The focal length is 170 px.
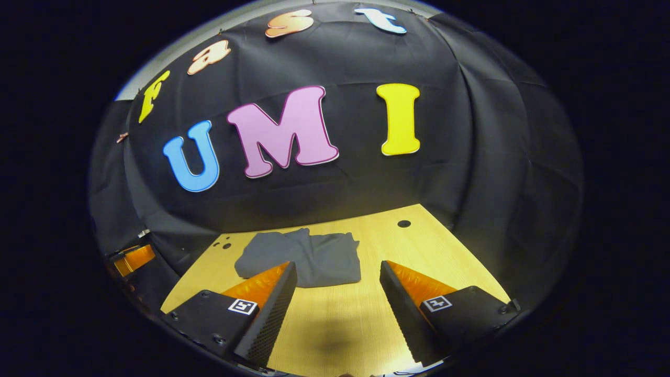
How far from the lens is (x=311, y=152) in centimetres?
55.7

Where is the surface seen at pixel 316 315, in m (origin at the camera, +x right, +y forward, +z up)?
(-0.049, 0.310, -0.351)

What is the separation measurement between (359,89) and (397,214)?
0.600 meters

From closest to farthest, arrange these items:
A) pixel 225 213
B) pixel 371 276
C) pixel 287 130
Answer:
1. pixel 371 276
2. pixel 287 130
3. pixel 225 213

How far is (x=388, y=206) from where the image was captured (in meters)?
0.733

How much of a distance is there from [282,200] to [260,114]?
1.282 ft

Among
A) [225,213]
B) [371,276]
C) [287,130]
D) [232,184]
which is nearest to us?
[371,276]

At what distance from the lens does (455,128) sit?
1.721 feet

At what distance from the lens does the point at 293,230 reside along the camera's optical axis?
73.8 centimetres

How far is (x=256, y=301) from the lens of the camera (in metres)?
0.076

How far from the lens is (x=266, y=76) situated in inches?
15.43

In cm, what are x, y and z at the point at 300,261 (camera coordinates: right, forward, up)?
(-11.5, 49.3, -25.0)

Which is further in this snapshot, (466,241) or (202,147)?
(466,241)

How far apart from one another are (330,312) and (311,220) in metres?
0.476

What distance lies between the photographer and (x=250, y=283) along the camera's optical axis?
0.098 metres

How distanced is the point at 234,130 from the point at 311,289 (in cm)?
64.4

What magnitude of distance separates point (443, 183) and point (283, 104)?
0.752m

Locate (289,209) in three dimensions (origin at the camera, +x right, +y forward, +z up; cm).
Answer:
(-20.1, 69.5, -8.2)

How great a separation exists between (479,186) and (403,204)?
401 millimetres

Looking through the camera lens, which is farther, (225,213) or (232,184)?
(225,213)

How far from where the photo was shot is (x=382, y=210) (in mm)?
743

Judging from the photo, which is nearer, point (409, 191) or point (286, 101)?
point (286, 101)

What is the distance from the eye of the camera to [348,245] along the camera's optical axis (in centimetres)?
55.7
